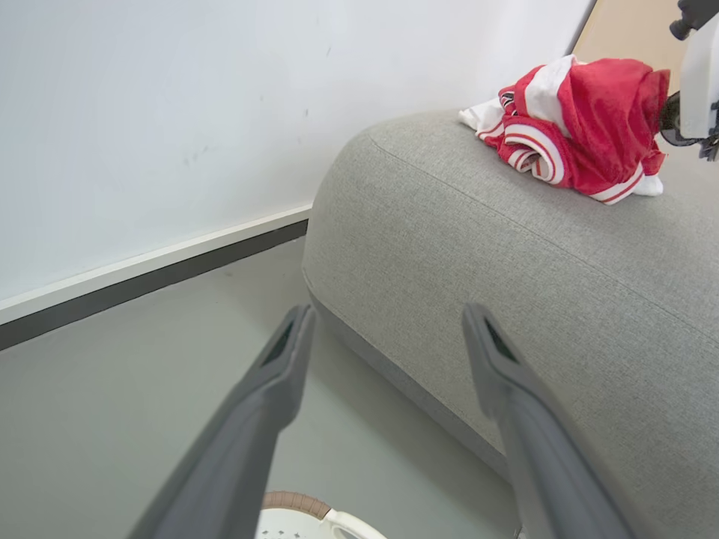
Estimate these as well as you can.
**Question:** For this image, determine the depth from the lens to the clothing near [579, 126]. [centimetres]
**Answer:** 30.8 cm

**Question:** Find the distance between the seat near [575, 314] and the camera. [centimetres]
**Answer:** 29.4 cm

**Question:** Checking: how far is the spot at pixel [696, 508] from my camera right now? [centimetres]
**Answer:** 26.5 cm

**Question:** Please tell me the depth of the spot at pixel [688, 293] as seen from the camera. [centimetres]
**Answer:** 27.5 cm

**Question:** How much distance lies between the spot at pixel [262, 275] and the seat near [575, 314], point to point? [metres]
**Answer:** 0.526 m

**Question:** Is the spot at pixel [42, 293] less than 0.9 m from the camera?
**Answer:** yes

